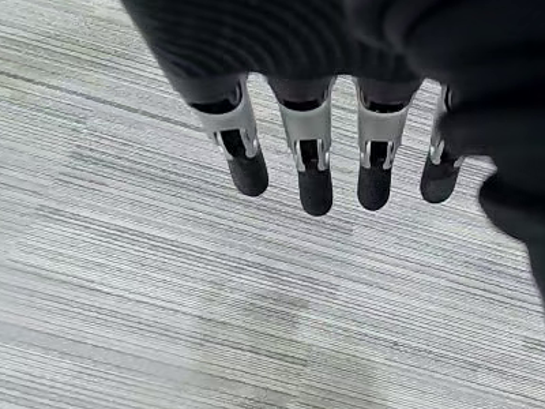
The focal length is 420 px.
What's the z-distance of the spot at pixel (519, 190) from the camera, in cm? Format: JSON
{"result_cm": 6}
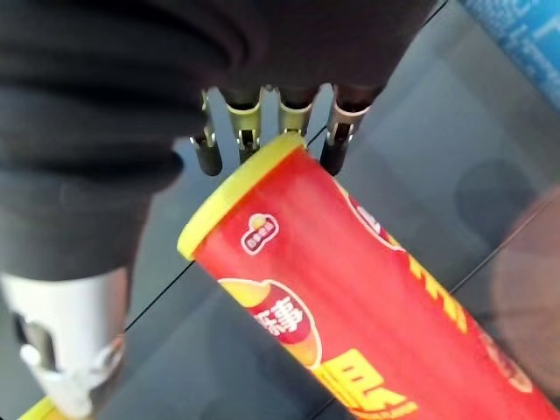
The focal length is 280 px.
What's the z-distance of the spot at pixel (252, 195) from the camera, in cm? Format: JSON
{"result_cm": 11}
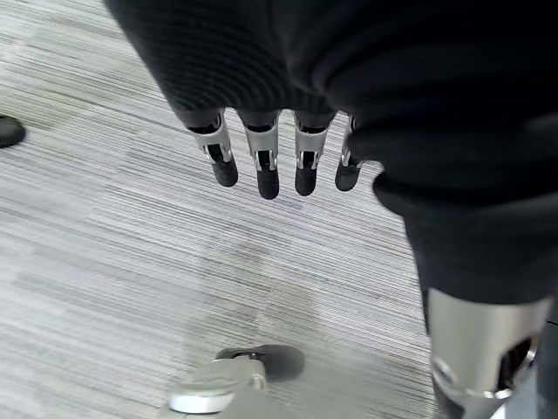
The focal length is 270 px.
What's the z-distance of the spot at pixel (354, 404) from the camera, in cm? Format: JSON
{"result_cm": 52}
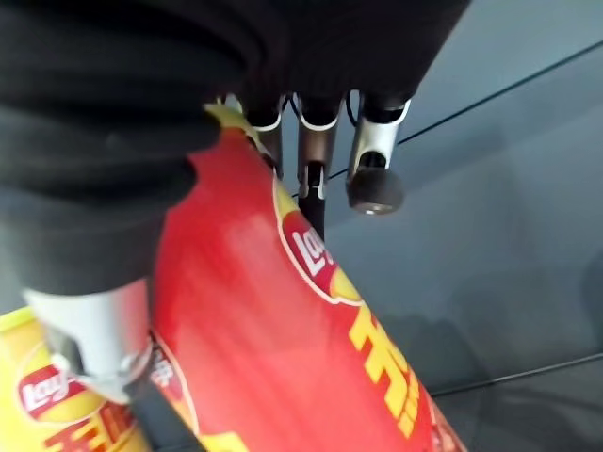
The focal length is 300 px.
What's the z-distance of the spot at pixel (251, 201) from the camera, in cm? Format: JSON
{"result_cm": 8}
